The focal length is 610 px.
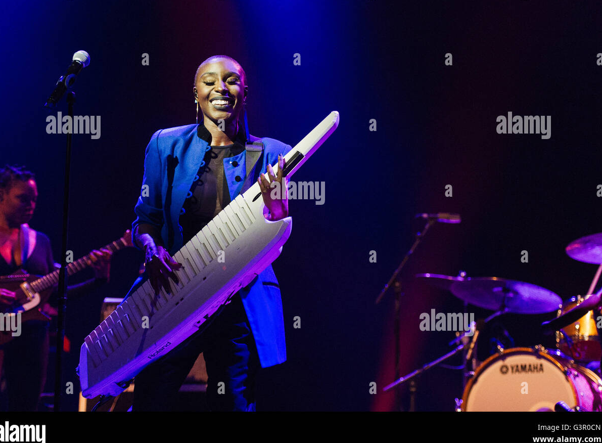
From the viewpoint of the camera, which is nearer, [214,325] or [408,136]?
[214,325]

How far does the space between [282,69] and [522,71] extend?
2.03m

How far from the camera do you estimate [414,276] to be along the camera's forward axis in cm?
549

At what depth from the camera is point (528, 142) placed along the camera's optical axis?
5297 mm

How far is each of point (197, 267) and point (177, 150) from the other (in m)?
0.63

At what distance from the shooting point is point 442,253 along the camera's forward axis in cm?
553

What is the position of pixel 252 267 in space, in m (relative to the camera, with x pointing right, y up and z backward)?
(-0.21, -0.20, -2.60)

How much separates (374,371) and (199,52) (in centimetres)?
304

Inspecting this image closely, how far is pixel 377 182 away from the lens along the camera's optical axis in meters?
5.18

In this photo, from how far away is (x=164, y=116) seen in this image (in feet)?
16.3

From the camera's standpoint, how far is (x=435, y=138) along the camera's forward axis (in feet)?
17.1

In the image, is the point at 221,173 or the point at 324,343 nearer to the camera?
the point at 221,173

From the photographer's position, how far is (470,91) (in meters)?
5.12

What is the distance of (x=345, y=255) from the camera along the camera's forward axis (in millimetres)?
5221

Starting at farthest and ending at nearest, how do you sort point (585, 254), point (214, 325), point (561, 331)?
point (561, 331) > point (585, 254) > point (214, 325)

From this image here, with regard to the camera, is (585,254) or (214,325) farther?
(585,254)

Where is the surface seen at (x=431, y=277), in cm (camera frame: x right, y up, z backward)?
(103, -44, -478)

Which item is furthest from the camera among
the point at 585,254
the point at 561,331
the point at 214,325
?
the point at 561,331

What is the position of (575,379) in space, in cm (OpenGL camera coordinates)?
(198, -113, -438)

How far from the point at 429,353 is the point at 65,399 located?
3.14 metres

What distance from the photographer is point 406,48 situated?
5.00m

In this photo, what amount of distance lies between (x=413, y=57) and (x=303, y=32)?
94 centimetres

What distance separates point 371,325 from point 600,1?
10.8ft
